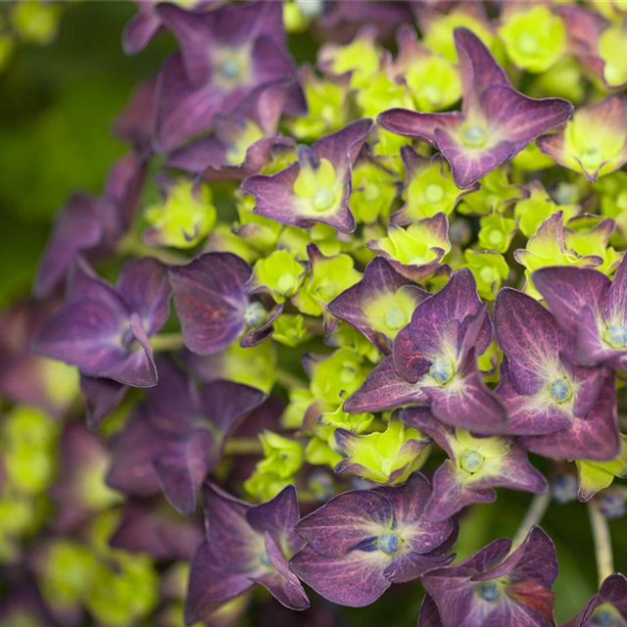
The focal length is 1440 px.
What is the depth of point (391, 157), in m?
0.212
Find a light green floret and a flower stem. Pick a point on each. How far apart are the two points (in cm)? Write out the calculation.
Light green floret: at (181, 216), depth ≈ 22.4 cm
Flower stem: at (601, 541), depth ≈ 21.2 cm
Offset in the image plane ≈ 8.0 cm
Depth offset = 22.4 − 21.2 = 1.2 cm
Straight-line distance = √(offset in the image plane² + depth offset²) = √(8.0² + 1.2²) = 8.1 cm
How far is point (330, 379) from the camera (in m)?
0.206
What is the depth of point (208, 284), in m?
0.212
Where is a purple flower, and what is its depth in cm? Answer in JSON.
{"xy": [479, 117], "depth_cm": 21.3}
